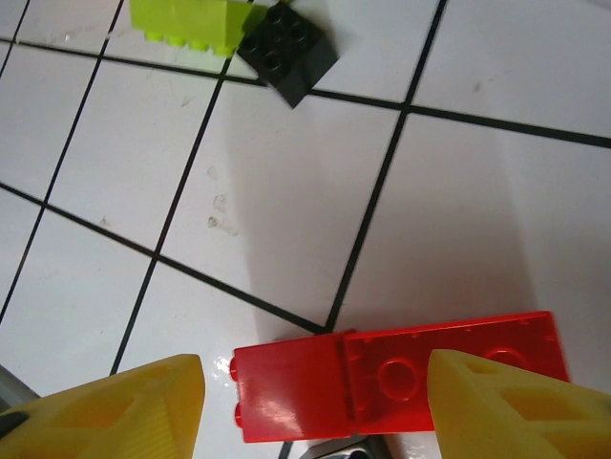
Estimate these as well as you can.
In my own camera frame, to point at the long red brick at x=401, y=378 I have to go down.
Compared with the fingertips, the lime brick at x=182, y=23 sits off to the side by 6 centimeters to the left.
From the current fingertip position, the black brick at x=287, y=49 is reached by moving 1 centimeter to the left, 7 centimeters up and 11 centimeters forward.
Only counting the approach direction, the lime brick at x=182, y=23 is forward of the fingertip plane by 13 centimeters.
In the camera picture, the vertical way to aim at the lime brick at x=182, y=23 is up.
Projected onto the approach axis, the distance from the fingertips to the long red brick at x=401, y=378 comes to 2 centimeters.
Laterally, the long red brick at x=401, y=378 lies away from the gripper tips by 3 centimeters to the right.
